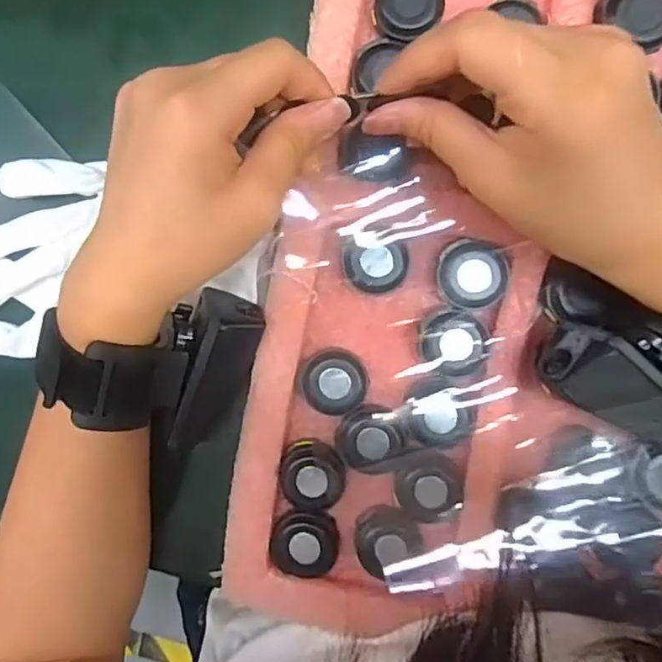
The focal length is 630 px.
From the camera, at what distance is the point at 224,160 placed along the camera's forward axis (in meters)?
0.20

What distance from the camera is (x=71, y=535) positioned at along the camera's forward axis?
0.829ft

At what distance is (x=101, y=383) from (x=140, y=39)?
17.6cm

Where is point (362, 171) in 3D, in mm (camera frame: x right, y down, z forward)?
(12, -71, 278)

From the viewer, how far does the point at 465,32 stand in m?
0.18

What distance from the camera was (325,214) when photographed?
0.28 metres

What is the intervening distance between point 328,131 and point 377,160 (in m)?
0.06

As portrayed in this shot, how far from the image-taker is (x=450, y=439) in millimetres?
290

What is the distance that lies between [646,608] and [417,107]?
0.756 feet

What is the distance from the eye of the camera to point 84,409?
0.22 metres

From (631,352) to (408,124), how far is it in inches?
4.44

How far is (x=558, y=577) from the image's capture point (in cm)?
29.8

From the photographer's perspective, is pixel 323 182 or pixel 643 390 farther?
pixel 323 182

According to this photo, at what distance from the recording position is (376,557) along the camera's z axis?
0.29 meters

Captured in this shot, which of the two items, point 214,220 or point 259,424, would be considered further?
point 259,424

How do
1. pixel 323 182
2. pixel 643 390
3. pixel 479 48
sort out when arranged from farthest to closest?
pixel 323 182, pixel 643 390, pixel 479 48

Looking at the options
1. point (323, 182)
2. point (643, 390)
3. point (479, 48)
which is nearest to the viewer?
point (479, 48)

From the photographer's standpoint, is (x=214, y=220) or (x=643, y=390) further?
(x=643, y=390)

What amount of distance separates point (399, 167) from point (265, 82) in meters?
0.10

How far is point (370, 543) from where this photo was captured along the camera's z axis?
291 mm

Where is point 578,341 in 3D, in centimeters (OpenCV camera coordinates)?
(8.9, 0.2, 25.3)

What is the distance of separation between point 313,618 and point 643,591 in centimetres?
14.0

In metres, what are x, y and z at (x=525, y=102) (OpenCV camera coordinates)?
(0.054, -0.066, 0.185)
